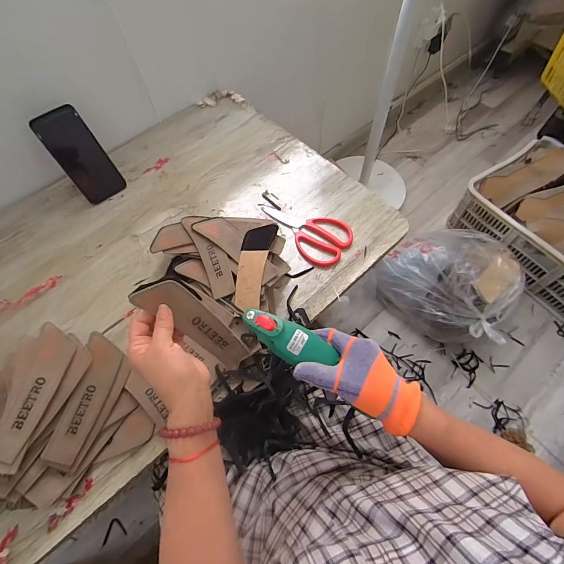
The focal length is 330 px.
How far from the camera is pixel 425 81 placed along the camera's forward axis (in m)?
1.462

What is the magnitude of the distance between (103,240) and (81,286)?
100 millimetres

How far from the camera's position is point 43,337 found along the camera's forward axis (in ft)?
1.426

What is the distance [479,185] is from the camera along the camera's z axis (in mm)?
1145

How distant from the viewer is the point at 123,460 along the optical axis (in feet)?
1.480

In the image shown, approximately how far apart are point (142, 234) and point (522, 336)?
1.199 m

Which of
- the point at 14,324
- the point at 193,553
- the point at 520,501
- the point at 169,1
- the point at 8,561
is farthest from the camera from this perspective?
the point at 169,1

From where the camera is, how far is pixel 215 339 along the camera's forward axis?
42.4 cm

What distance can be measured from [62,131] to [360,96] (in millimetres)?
958

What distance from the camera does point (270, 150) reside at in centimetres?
74.1

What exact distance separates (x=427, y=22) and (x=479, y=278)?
108.5cm

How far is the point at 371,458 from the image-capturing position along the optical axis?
0.446 metres

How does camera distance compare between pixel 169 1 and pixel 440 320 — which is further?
pixel 440 320

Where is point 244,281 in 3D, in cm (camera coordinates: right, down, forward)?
(-5.9, 0.0, 51.3)

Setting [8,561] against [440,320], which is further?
[440,320]

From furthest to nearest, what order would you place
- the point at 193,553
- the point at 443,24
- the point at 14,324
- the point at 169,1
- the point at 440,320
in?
the point at 443,24 > the point at 440,320 > the point at 169,1 > the point at 14,324 > the point at 193,553

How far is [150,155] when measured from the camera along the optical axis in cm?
74.4

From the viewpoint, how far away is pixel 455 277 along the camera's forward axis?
35.33 inches

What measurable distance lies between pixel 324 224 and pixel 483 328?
0.588 meters

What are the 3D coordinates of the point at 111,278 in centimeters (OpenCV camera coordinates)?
(-31.1, -0.7, 59.5)

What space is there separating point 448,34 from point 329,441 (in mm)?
1577

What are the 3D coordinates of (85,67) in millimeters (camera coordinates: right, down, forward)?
(-373, -407, 619)

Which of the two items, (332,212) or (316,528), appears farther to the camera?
(332,212)
